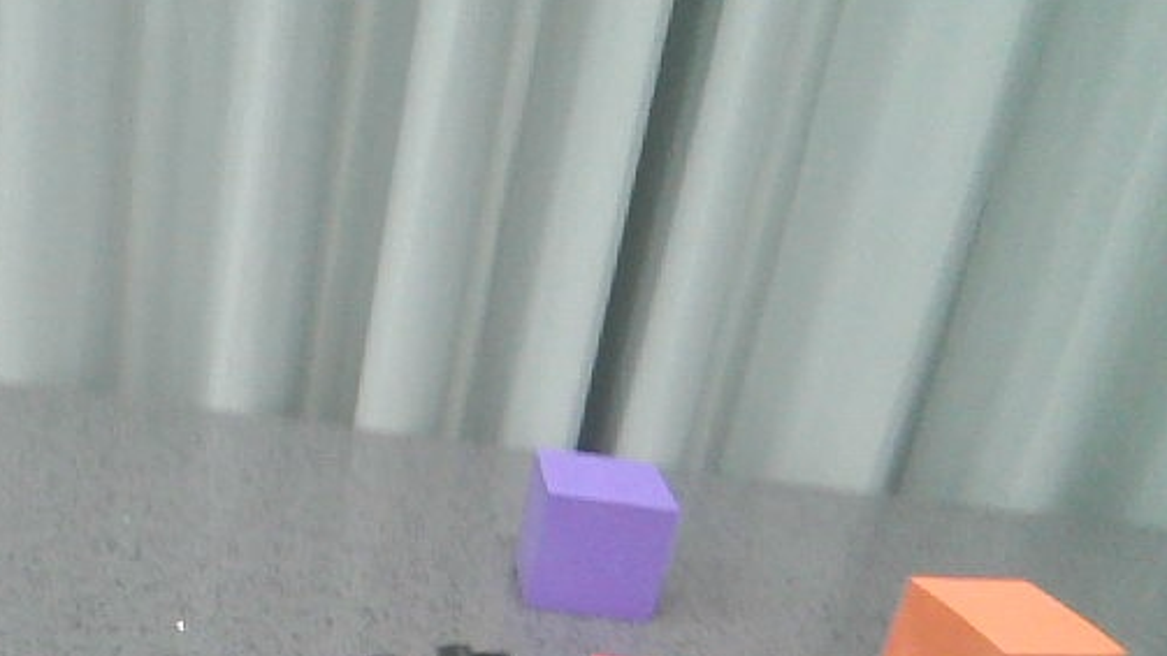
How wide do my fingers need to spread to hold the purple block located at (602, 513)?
I'd estimate 0.070 m.
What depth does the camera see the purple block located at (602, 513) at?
The purple block located at (602, 513) sits about 0.505 m away.
